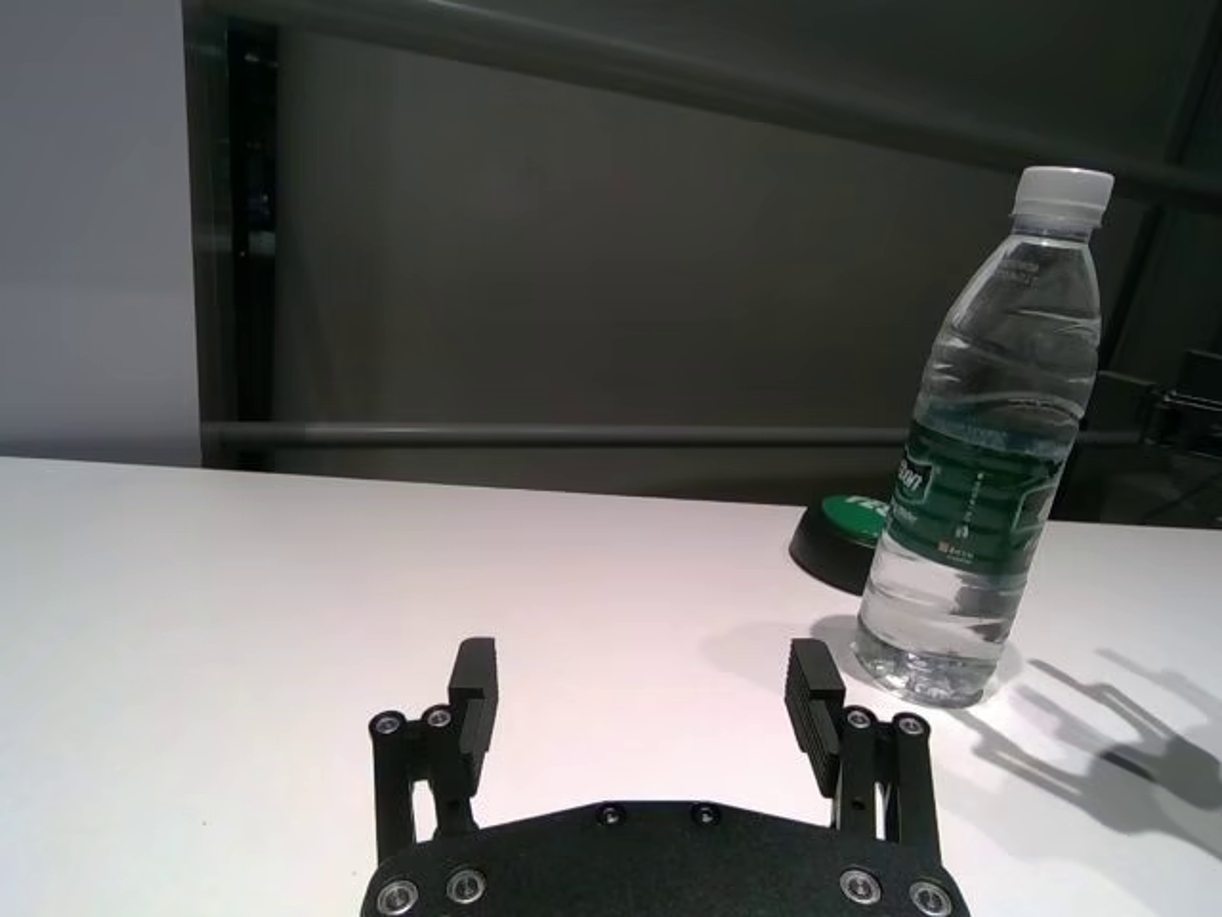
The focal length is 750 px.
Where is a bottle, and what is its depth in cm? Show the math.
Pixel: (1012, 363)
Endpoints: (902, 695), (1077, 171)
Size in the image = √((1077 - 902)² + (695 - 171)²) = 552 px
Real size ≈ 21.5 cm
Depth = focal length × real size / size in the image = 750 × 21.5 / 552 = 29.2 cm
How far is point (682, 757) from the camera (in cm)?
26.6
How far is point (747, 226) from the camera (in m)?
0.930
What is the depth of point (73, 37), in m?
0.365
